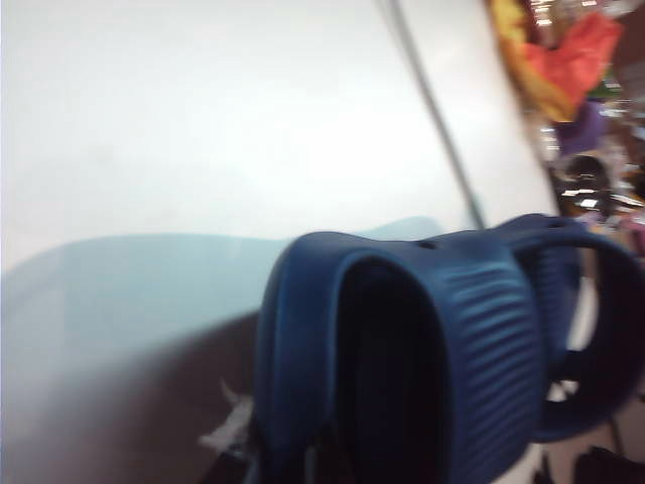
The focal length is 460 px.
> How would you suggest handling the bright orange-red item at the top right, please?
Gently, without snagging it
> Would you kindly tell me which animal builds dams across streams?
The beaver
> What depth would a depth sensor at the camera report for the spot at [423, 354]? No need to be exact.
The z-distance from the camera to the spot at [423, 354] is 0.16 metres.
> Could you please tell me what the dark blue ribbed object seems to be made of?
Plastic or rubber
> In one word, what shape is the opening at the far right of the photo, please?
Round
